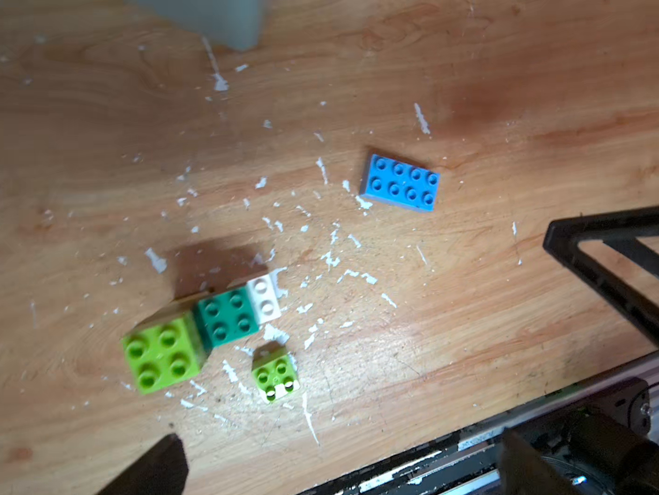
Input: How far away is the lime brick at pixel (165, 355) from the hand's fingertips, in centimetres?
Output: About 11.8 cm.
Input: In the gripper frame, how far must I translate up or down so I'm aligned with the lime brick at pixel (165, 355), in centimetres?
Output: Down: 2.6 cm.
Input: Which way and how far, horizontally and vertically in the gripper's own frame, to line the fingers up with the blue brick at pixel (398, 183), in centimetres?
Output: Right: 5.3 cm, up: 2.9 cm.
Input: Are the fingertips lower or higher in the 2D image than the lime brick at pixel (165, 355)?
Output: Lower.
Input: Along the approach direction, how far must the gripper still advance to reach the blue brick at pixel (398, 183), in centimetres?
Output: About 20.8 cm.
